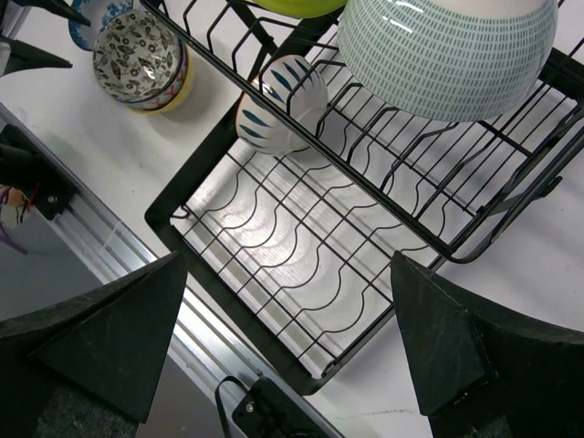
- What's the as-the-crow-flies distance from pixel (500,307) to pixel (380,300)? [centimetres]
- ~31.9cm.
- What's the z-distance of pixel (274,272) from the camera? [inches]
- ~17.2in.
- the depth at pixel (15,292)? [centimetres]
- ~59.0cm.
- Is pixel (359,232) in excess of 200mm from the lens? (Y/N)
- Y.
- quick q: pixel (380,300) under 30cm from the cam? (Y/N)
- N.
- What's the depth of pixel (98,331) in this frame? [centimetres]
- ~8.7cm.
